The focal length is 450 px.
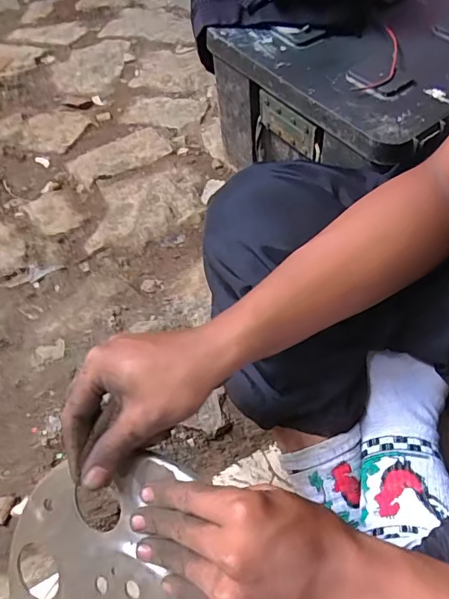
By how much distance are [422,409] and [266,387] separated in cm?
15.8

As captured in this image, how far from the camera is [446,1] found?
634mm

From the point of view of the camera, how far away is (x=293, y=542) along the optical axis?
0.844 ft

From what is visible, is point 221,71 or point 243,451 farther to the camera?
point 221,71

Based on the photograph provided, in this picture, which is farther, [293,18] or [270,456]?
[293,18]

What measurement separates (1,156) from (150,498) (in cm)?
76.0

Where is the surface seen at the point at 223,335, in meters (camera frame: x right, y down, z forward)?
(0.002, 0.027, 0.332)

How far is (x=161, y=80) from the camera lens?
1031mm

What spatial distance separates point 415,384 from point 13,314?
0.533m

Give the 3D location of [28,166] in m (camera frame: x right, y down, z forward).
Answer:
(-0.342, -0.238, 0.859)

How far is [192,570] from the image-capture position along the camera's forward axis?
0.285m

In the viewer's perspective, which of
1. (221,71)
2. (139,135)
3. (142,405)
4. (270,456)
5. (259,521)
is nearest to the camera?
(259,521)

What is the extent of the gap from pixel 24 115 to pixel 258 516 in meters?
0.937

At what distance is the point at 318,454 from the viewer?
15.96 inches

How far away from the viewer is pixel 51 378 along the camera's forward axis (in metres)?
0.586

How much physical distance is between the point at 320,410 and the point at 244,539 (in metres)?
0.161

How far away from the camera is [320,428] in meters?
0.404

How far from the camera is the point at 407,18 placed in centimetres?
63.6

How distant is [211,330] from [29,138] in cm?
73.5

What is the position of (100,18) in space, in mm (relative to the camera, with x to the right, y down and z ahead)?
(-312, -730, 1218)

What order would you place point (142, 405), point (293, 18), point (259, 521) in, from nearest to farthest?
1. point (259, 521)
2. point (142, 405)
3. point (293, 18)

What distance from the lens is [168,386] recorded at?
1.040ft

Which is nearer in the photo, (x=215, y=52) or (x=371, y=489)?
(x=371, y=489)
